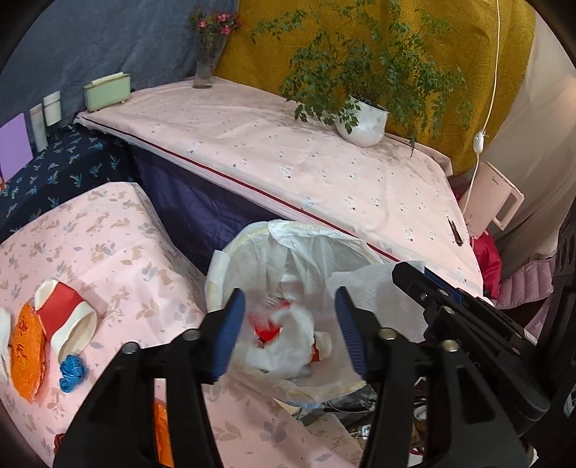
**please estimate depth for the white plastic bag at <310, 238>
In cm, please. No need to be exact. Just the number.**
35

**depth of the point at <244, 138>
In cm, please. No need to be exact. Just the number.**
47

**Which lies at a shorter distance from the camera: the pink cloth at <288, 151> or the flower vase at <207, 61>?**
pink cloth

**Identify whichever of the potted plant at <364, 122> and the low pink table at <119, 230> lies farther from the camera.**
potted plant

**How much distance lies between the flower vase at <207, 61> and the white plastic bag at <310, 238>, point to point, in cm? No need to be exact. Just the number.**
98

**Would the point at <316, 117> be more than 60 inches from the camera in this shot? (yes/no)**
no

